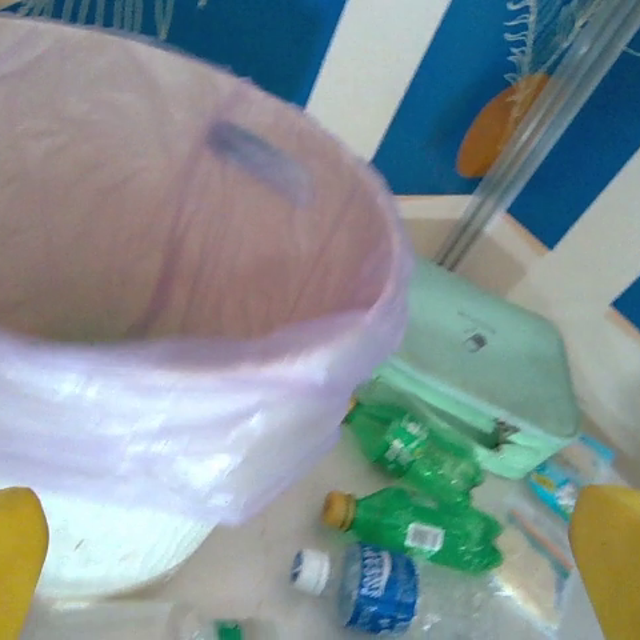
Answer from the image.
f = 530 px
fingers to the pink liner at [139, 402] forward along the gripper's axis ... 5.6 cm
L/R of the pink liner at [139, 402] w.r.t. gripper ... left
